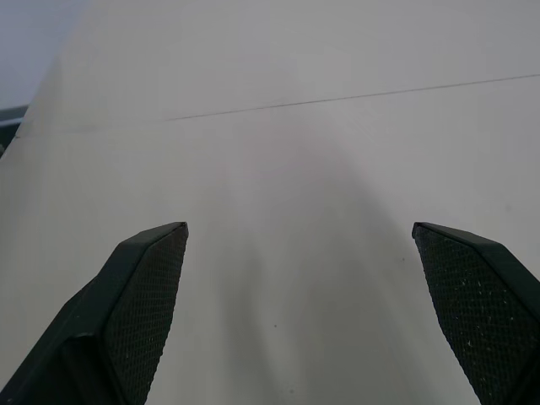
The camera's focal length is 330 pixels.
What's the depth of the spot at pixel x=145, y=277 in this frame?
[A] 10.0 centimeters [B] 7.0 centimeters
[B] 7.0 centimeters
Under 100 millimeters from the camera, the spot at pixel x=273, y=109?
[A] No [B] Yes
[A] No
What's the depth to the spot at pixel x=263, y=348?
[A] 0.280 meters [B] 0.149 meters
[B] 0.149 meters
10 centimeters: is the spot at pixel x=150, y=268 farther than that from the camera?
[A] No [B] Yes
[A] No
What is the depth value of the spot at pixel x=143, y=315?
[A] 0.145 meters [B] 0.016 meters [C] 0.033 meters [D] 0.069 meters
[D] 0.069 meters
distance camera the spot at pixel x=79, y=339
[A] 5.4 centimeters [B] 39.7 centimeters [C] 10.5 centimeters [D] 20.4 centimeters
[A] 5.4 centimeters
